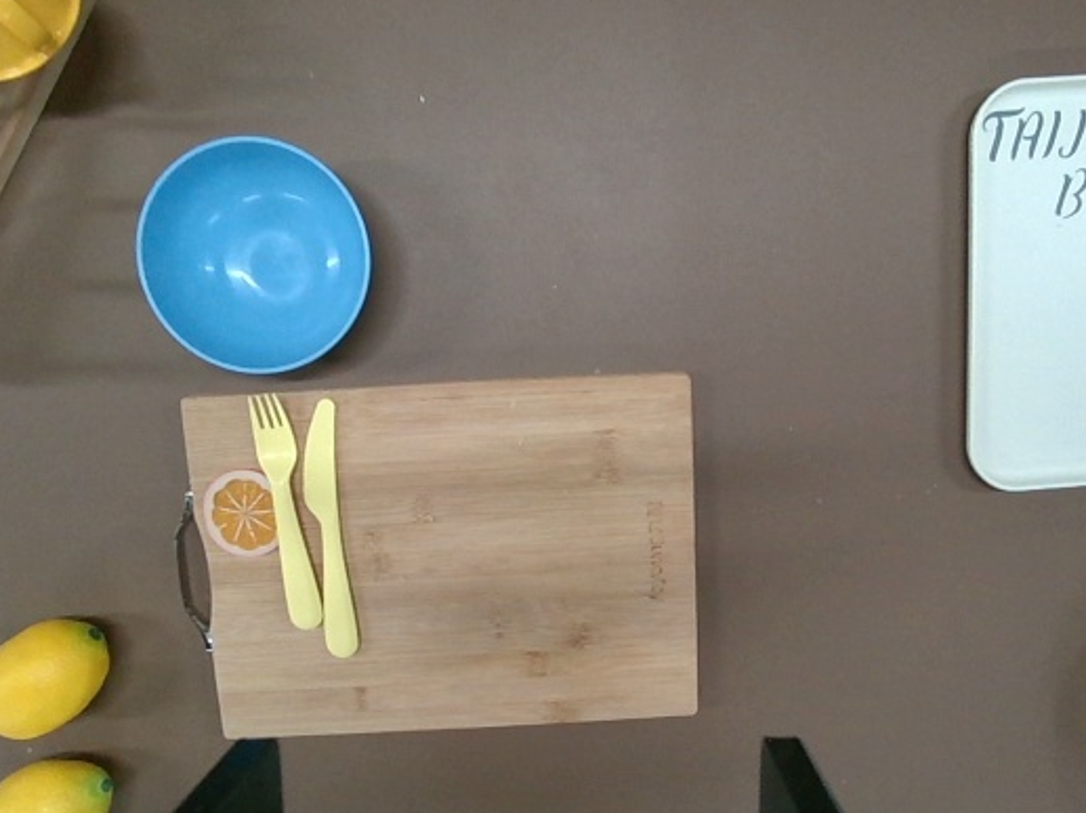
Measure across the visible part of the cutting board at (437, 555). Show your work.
Actual size: about 32.2 cm
Endpoints: (207, 566), (692, 544)
Apparent size = sqrt((692 - 207)^2 + (566 - 544)^2) = 485 px
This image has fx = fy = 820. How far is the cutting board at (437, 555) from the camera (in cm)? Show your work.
Distance from the camera = focal length * actual size / apparent size = 820 * 32.2 / 485 = 54.4 cm
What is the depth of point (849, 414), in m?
0.547
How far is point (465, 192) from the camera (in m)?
0.517
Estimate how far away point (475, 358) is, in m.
0.534
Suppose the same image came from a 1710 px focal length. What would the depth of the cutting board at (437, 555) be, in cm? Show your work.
Distance from the camera = focal length * actual size / apparent size = 1710 * 32.2 / 485 = 113.5 cm
